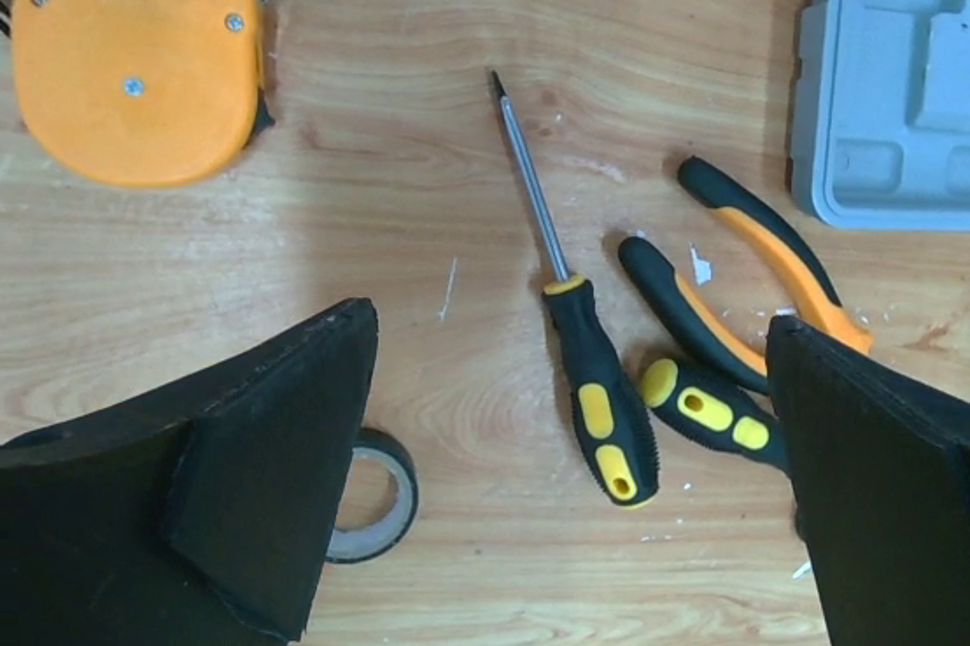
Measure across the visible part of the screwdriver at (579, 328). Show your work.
Real span ~ 15.4 cm
Edges: (494, 73), (638, 505)
Span in the image = sqrt((638 - 494)**2 + (505 - 73)**2) = 455 px
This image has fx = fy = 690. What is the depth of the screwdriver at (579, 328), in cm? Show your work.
Depth = focal length * real span / span in the image = 690 * 15.4 / 455 = 23.4 cm
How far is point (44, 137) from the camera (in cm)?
17.7
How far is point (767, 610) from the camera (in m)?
0.286
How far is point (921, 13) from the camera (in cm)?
25.9
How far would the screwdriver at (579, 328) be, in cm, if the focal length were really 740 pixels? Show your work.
Depth = focal length * real span / span in the image = 740 * 15.4 / 455 = 25.0 cm
